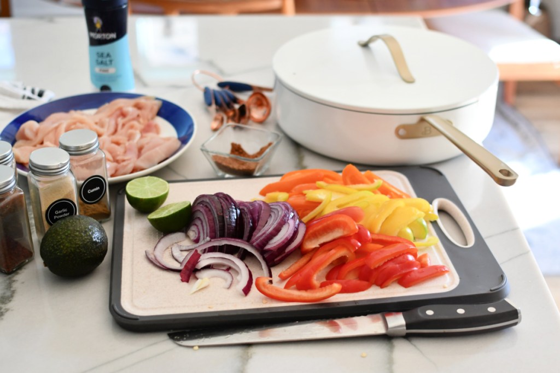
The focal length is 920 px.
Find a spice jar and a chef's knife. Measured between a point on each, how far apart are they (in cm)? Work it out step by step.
Spice jar: pixel (88, 171), depth ≈ 100.4 cm
Chef's knife: pixel (367, 324), depth ≈ 90.7 cm
Gap across the image ≈ 33.0 cm
Depth gap = 100.4 − 90.7 = 9.7 cm
Straight-line distance = √(gap across the image² + depth gap²) = √(33.0² + 9.7²) = 34.4 cm
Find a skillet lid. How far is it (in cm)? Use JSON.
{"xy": [378, 71], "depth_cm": 119.3}
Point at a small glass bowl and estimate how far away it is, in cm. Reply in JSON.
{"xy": [240, 150], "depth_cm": 114.4}
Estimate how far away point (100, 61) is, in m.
1.293
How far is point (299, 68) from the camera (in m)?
1.194
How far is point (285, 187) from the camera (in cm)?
107.8
